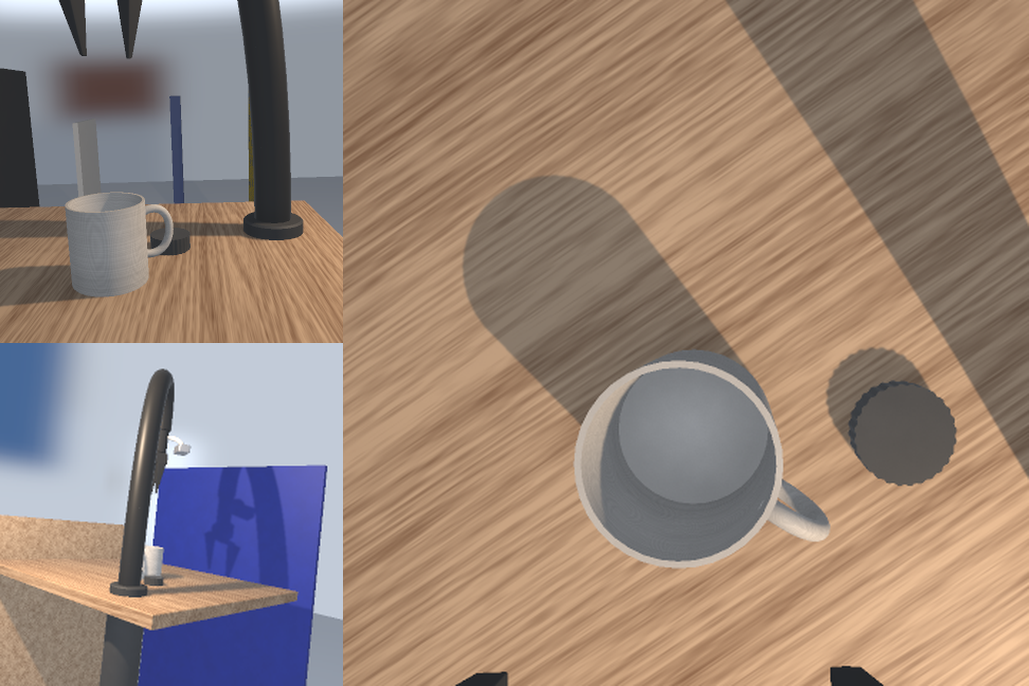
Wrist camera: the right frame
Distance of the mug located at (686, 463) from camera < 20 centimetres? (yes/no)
no
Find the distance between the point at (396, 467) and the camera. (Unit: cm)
40.5
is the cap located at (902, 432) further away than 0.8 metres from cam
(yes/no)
no
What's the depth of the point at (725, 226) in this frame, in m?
0.384
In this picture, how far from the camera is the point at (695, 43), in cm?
38.1
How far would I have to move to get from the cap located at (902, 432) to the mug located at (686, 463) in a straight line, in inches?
4.8
